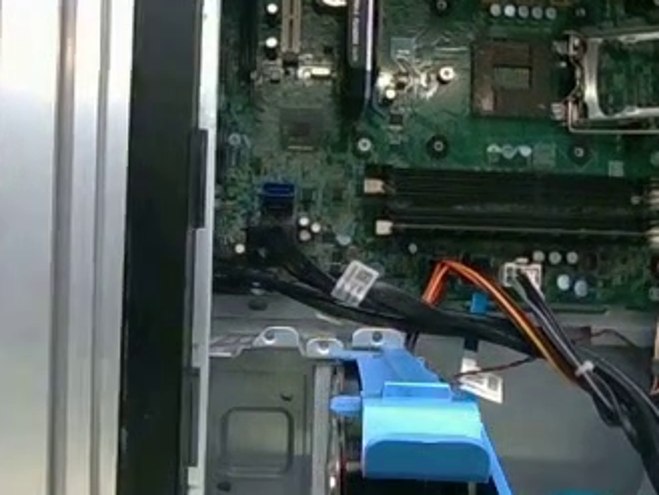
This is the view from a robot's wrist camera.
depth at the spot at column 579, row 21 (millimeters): 421
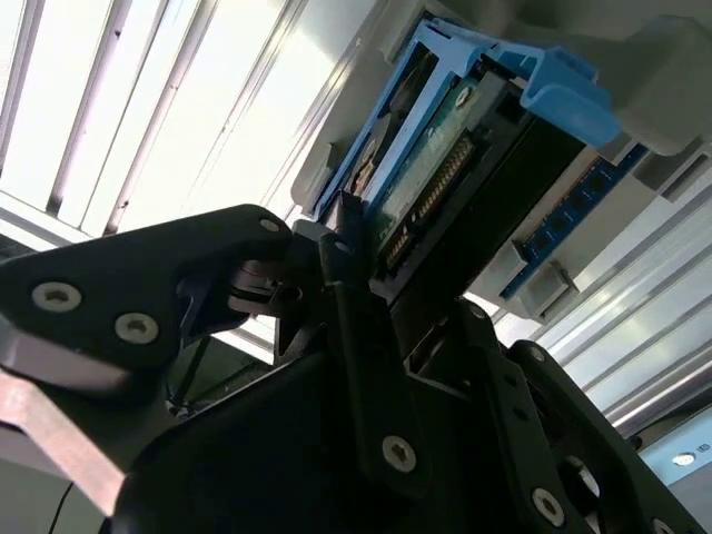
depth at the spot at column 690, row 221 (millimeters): 300
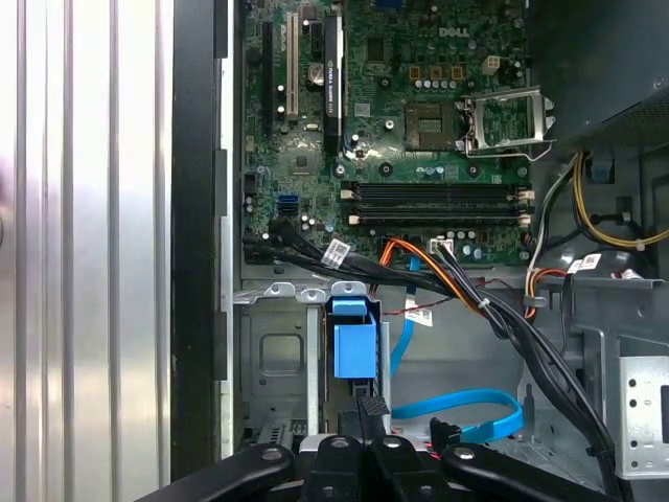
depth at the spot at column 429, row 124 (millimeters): 352
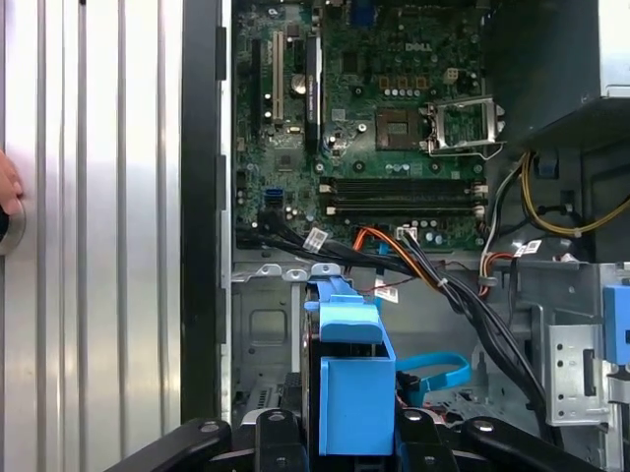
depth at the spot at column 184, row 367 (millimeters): 213
